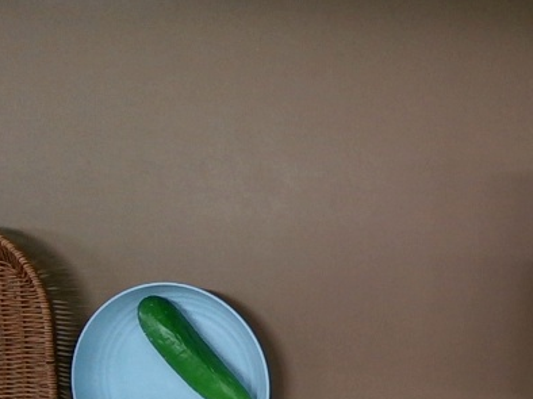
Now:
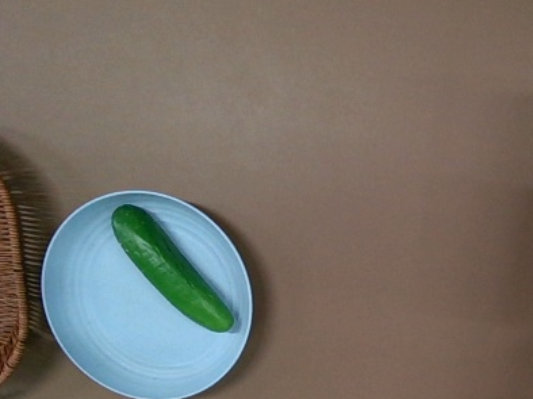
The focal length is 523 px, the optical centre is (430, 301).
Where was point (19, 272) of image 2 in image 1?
[51, 363]
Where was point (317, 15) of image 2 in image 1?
[325, 115]
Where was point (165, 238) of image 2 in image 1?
[187, 326]
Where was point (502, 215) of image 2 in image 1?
[508, 289]
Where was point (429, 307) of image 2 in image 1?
[441, 381]
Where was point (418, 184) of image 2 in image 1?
[425, 263]
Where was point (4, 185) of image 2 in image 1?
[41, 284]
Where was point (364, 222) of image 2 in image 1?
[375, 301]
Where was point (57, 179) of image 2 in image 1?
[89, 274]
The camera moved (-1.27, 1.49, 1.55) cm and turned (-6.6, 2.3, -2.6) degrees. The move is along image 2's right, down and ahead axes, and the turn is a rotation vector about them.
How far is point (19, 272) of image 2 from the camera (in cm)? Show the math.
Match in image 1: (51, 363)
Lens distortion: too large to triangulate
Estimated depth ≈ 53.7 cm
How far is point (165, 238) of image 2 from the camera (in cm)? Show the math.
Match in image 1: (187, 326)
Lens distortion: small
Without the rotation = (187, 326) rotated by (6.6, -2.3, 2.6) degrees = (161, 254)
Parallax in y = 254 − 238 = 16 px
Pixels from centre = 254 − 301 = -47 px
Depth = (focal length × move down − pixels from centre × move ahead) / parallax = (523 × 1.49 − (-47) × 1.55) / 16 = (779.27 − (-72.85)) / 16 = 852.12 / 16 = 53.3 cm
